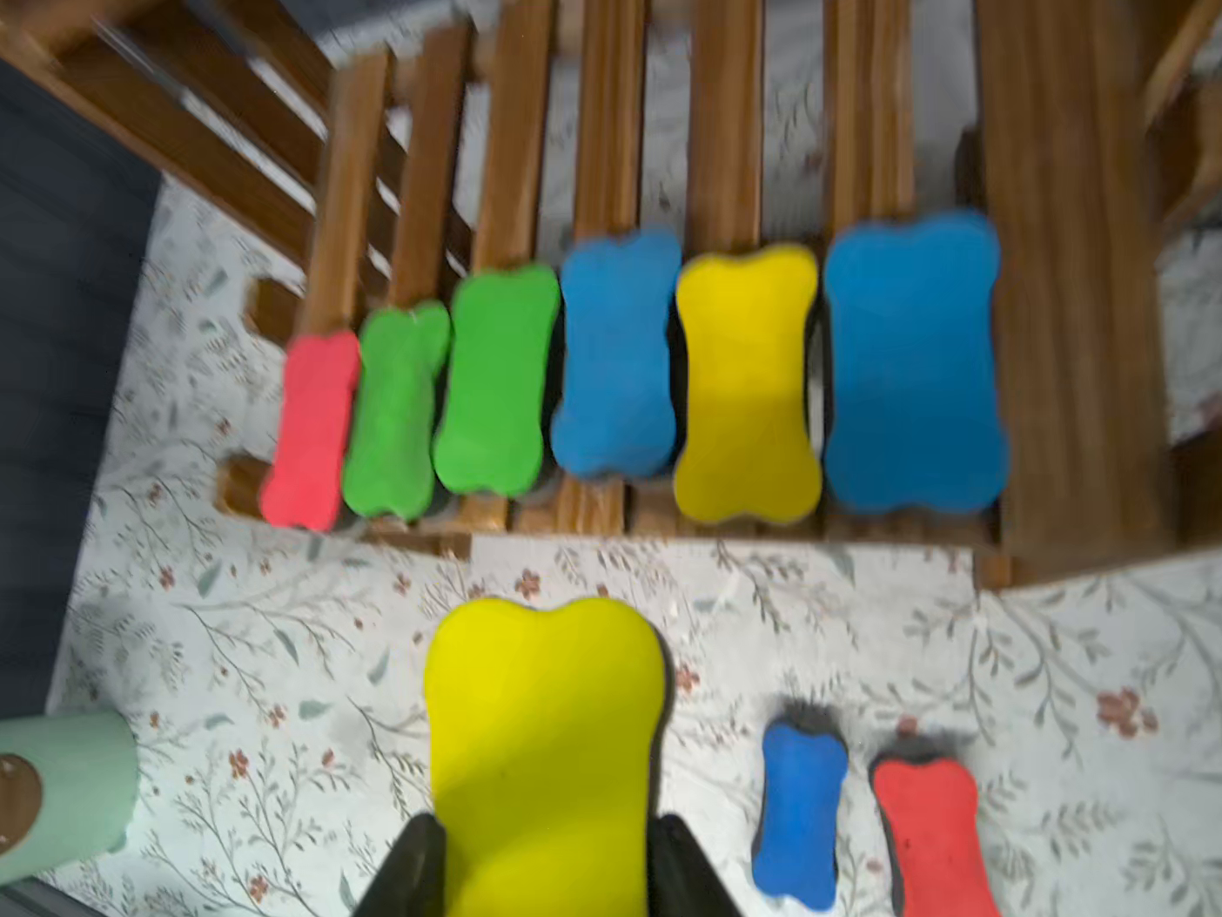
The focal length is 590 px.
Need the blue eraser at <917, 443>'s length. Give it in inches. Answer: 2.8 inches
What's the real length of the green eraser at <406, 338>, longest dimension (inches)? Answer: 2.9 inches
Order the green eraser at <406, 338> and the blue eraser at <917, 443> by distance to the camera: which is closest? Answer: the blue eraser
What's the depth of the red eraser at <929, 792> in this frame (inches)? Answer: 10.0 inches
